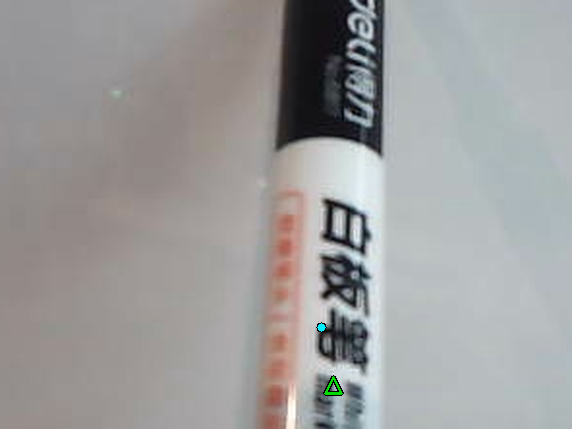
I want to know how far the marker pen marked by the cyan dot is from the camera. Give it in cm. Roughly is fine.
11

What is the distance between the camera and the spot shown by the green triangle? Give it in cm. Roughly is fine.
10

